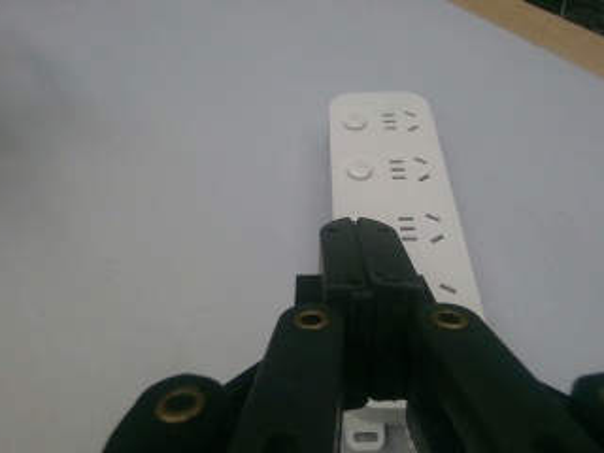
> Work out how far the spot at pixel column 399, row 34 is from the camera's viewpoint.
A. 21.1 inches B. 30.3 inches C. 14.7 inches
C.
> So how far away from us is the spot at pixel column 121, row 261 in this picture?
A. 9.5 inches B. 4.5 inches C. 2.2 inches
A.
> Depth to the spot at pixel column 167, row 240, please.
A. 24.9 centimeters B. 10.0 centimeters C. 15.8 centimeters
A.
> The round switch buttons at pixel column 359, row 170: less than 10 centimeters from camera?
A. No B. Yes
A.
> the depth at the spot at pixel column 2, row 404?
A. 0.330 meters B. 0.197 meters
B.
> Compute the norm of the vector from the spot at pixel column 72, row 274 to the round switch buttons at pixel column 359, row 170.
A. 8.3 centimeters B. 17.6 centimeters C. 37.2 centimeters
B.
